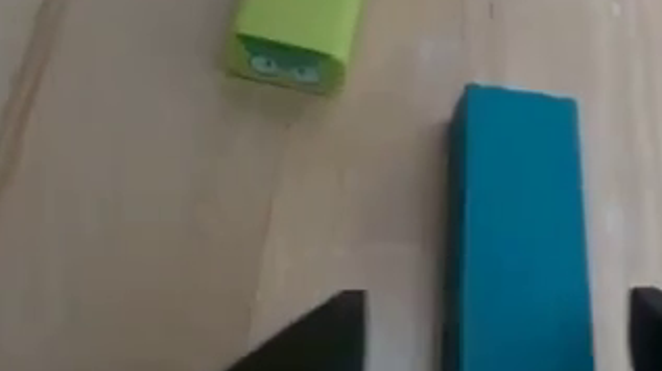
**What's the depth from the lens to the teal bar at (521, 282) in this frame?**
It's 11.5 cm away.

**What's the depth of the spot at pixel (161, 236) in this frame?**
It's 12.8 cm away.

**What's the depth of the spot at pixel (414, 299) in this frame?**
It's 12.7 cm away.

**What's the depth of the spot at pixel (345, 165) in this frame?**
It's 13.8 cm away.

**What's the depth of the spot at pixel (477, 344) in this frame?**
It's 11.0 cm away.

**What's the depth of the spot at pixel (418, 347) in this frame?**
It's 12.3 cm away.

